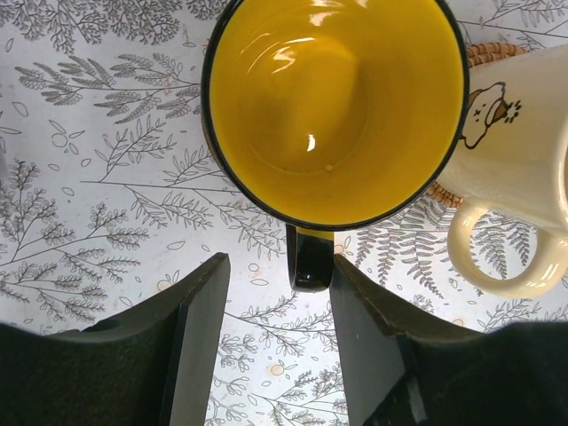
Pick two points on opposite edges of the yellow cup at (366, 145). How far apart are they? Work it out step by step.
Physical size ≈ 8.2 cm
Endpoints: (209, 145), (454, 145)
Size in pixels = 454 - 209 = 245 px
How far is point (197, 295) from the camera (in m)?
0.098
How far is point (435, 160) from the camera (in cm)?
12.0
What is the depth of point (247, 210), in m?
0.213
